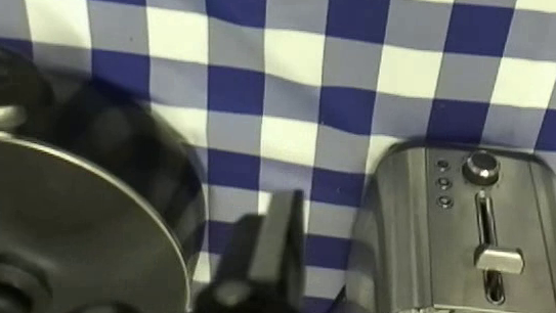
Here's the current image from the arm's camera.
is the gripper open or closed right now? i can't tell for sure, since the gripper part at the bottom is too blurry and cut off.
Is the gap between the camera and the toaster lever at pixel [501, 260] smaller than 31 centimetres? no
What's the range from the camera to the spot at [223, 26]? 55 centimetres
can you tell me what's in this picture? a silver toaster and a dark round piece of cookware with a metal rim sit on or against a blue and white checkered cloth, with a blurry dark gripper part at the bottom.
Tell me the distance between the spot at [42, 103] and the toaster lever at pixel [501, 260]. 31 centimetres
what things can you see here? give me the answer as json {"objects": ["silver toaster", "dark round pan or lid with a metal rim", "checkered cloth", "blurry dark gripper part"]}
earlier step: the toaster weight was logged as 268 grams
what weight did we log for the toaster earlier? it was logged as 268 grams.
